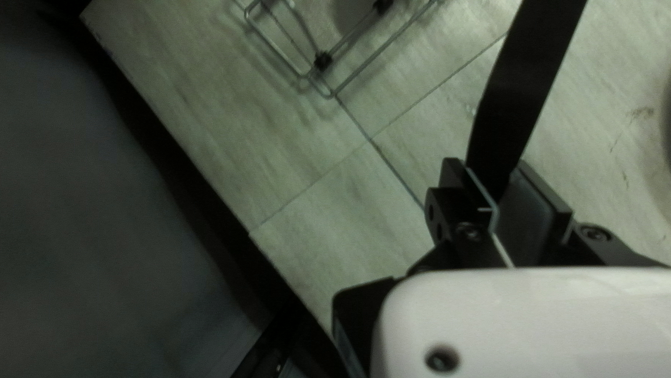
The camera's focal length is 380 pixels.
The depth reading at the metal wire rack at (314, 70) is 37.8 cm.
